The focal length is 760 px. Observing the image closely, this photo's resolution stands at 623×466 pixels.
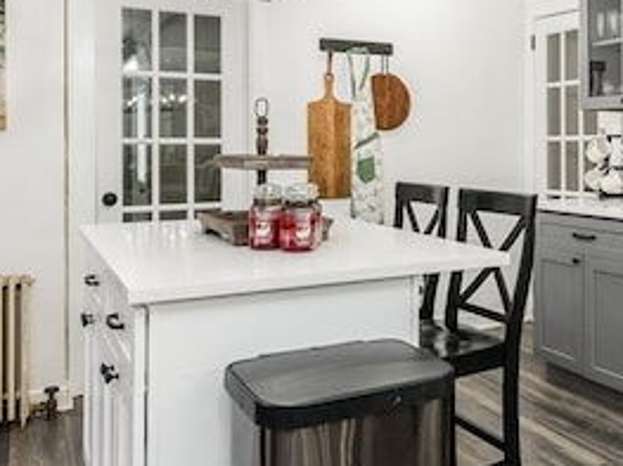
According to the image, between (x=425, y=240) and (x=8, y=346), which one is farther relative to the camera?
(x=8, y=346)

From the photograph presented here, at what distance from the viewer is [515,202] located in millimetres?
2361

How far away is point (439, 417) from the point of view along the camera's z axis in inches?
63.3

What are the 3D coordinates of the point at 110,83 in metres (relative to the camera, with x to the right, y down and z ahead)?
(-0.94, -0.74, 3.95)

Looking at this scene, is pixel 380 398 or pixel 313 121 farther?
pixel 313 121

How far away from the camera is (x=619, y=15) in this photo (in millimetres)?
3555

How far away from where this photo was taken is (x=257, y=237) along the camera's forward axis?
218 cm

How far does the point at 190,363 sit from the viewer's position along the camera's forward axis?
1.76 meters

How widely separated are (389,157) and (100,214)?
5.17ft

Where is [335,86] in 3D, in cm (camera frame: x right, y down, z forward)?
(14, -82, 428)

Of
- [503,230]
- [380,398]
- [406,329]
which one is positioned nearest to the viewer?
[380,398]

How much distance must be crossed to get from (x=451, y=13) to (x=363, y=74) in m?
0.77

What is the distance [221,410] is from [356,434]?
1.20 feet

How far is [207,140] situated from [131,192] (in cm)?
45

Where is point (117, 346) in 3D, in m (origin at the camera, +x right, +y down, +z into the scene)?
(-0.43, 0.26, 1.97)

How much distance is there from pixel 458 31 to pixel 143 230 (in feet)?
8.81

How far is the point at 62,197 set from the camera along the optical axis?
3782mm

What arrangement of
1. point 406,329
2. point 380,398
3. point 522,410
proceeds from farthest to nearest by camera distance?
point 522,410 → point 406,329 → point 380,398

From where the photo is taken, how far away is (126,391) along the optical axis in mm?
1838

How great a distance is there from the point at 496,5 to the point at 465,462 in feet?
9.84

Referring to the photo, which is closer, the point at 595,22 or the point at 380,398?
the point at 380,398

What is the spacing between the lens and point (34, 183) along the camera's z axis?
374cm

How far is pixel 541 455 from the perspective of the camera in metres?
2.88
